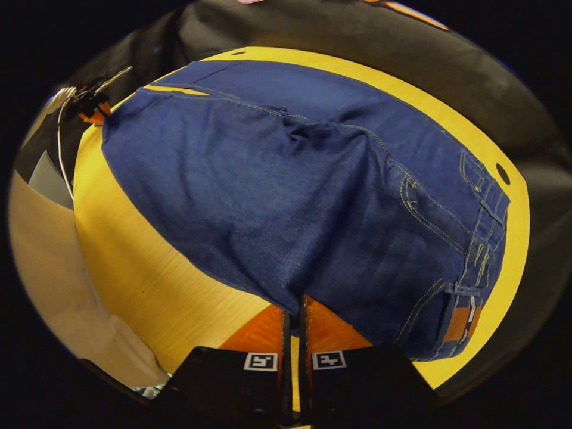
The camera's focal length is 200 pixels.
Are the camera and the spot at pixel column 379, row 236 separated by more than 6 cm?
Yes.

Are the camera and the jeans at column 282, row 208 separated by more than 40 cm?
No.

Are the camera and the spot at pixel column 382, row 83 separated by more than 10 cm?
Yes.

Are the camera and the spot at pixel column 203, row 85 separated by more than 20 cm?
Yes.

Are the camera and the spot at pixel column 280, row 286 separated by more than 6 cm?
Yes.

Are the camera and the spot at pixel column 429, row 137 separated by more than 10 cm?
Yes.

